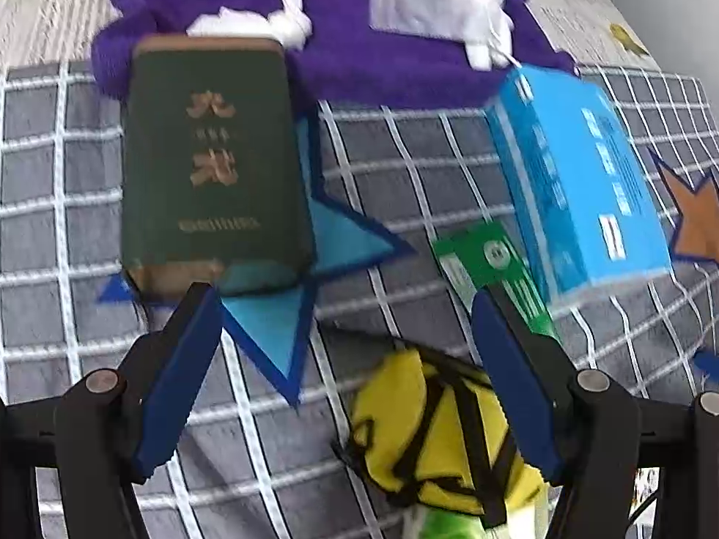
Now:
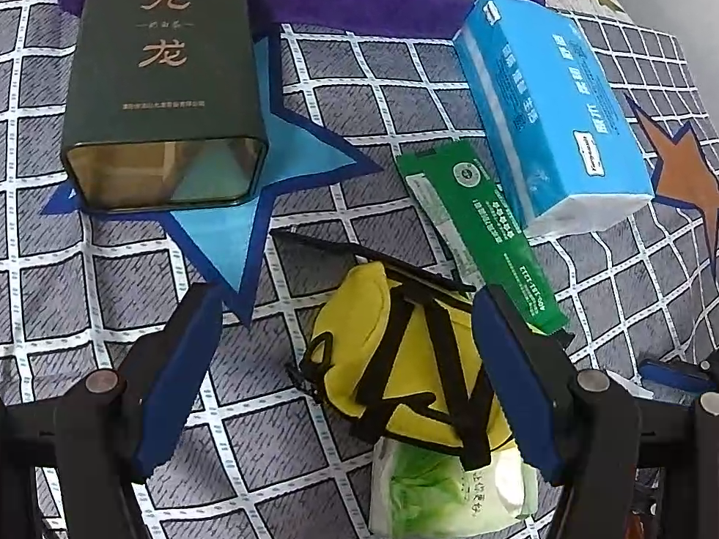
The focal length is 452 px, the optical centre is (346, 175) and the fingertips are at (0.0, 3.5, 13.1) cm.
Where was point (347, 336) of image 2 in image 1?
[387, 422]
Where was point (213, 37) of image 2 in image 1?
[258, 143]
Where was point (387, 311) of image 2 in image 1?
[422, 398]
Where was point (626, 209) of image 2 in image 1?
[645, 281]
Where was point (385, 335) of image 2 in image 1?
[421, 420]
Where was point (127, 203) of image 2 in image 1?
[178, 292]
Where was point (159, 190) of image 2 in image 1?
[211, 287]
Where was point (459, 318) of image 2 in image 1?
[485, 396]
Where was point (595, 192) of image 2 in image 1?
[616, 275]
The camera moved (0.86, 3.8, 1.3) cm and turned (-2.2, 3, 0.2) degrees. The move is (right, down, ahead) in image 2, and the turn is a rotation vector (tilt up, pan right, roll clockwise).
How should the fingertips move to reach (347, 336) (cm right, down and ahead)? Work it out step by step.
In image 1: (387, 422)
Lens distortion: too large to triangulate
Depth by eye ≈ 16.5 cm
Right of the camera ≈ 0.0 cm
Down from the camera ≈ 6.2 cm
Offset = (right, down, depth) − fingertips = (0.0, 6.2, 16.5) − (0.0, 3.5, 13.1) = (0.0, 2.7, 3.4) cm
If I closed now, would that point be between the fingertips? no
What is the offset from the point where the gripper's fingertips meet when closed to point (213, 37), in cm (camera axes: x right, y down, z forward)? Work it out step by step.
In image 1: (258, 143)
Lens distortion: too large to triangulate
Depth by eye ≈ 17.5 cm
Right of the camera ≈ -5.5 cm
Down from the camera ≈ -5.7 cm
Offset = (right, down, depth) − fingertips = (-5.5, -5.7, 17.5) − (0.0, 3.5, 13.1) = (-5.5, -9.2, 4.4) cm
If I closed now, would that point be between the fingertips? no
